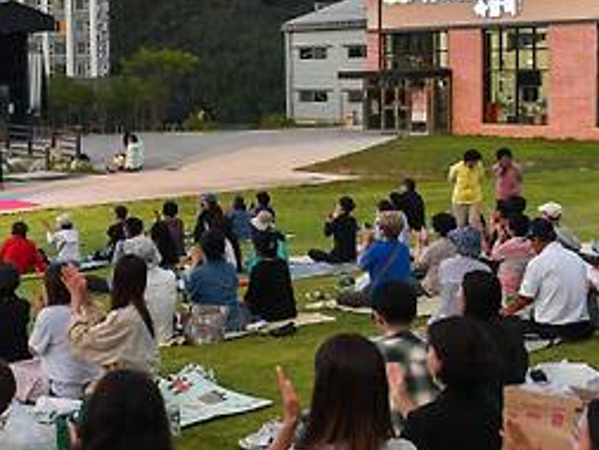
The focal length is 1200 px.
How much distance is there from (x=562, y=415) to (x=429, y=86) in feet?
122

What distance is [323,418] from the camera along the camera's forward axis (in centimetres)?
442

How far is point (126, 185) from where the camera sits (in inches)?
1209

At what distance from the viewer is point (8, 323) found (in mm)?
9468

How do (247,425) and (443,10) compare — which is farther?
(443,10)

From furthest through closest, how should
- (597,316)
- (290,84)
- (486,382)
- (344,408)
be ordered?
(290,84), (597,316), (486,382), (344,408)

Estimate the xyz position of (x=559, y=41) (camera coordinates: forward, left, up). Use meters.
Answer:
(39.15, -8.33, 5.90)

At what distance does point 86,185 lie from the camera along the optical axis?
31393 millimetres

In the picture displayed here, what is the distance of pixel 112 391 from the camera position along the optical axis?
4.23 meters

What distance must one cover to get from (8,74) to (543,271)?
36757mm

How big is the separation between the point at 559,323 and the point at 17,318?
4.74 m

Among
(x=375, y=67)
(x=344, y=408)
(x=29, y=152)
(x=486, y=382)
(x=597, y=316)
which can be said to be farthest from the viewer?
(x=375, y=67)

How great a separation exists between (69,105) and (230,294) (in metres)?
59.3

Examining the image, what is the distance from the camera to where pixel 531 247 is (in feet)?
39.6

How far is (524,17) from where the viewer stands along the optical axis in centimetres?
4014

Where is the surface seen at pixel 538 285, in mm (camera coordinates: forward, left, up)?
(10867, -2114, -533)

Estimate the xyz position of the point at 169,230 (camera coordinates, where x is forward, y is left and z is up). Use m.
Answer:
(15.70, 1.71, -0.08)

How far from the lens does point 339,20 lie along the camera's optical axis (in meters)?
62.3

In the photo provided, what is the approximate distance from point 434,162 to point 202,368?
81.9 ft

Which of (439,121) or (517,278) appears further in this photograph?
(439,121)

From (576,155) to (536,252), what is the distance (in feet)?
76.5

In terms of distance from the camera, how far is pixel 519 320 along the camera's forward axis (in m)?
10.2

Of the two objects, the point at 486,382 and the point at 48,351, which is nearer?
the point at 486,382
